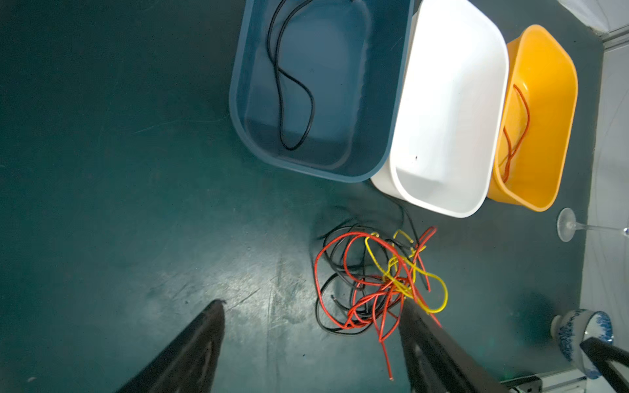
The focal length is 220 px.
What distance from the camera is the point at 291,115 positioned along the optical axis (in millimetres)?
258

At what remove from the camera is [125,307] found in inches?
8.25

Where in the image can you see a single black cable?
(281, 109)

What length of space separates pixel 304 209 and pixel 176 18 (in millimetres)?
228

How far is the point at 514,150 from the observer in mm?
400

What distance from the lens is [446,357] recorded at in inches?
2.55

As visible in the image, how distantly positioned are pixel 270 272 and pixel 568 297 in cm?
66.3

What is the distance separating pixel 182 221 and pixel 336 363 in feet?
0.833

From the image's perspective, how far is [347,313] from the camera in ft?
0.965

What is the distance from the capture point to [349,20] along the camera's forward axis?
0.281 m

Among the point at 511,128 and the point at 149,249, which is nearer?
the point at 149,249

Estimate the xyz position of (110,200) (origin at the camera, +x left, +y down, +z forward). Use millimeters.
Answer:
(186, 10, 204)

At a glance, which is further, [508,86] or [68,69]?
[508,86]

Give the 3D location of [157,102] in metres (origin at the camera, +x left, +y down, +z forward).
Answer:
(0.150, -0.079, 0.215)

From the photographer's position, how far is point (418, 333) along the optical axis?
0.261ft

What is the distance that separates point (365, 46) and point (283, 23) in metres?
0.109

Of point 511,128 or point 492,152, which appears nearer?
point 492,152

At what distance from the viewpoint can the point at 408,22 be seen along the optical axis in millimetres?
237
